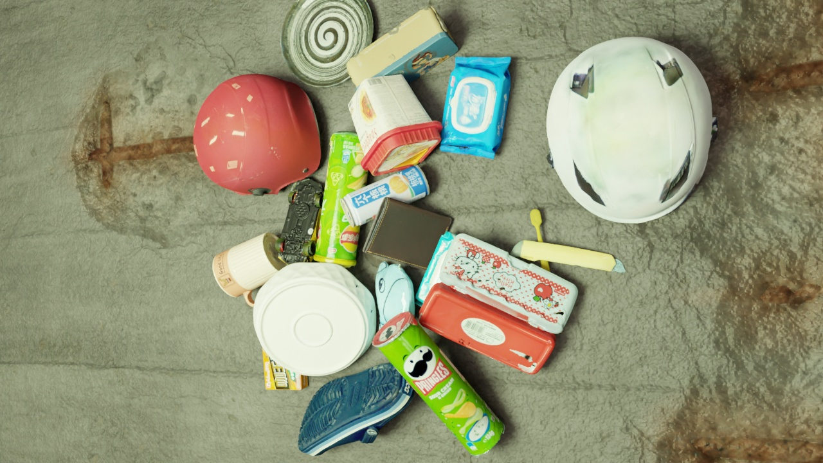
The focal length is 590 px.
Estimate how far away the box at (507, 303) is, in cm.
86.4
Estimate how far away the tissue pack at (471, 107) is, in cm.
91.2
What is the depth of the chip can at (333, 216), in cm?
97.7
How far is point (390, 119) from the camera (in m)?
0.857
